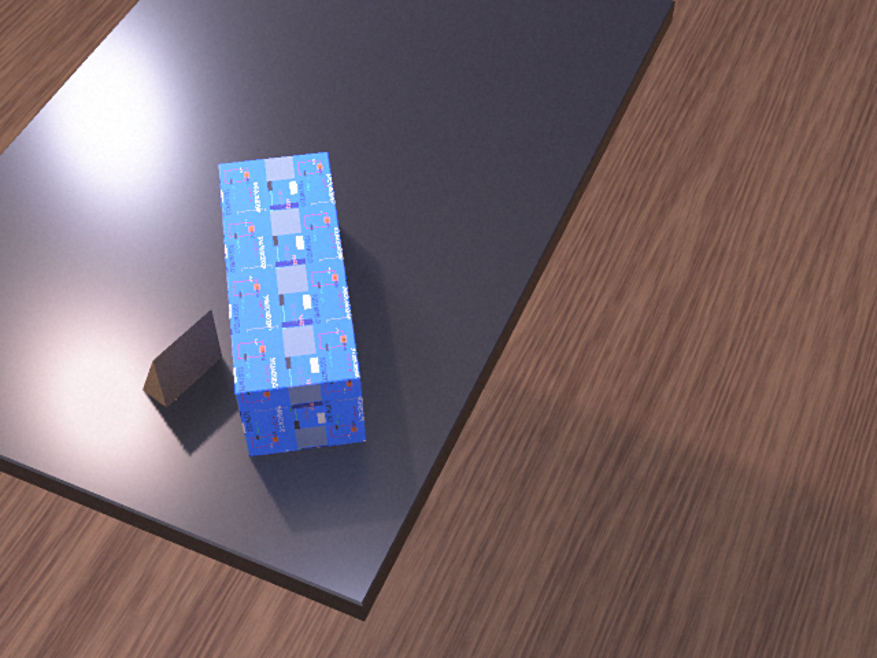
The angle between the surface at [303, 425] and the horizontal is 90 degrees.
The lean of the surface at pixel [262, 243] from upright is 90 degrees.
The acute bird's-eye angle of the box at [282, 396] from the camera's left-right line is 81 degrees.
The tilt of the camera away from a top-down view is 38 degrees.
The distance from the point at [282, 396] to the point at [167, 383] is 125mm.
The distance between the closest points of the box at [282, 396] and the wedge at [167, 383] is 16mm.
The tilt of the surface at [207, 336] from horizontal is 90 degrees.
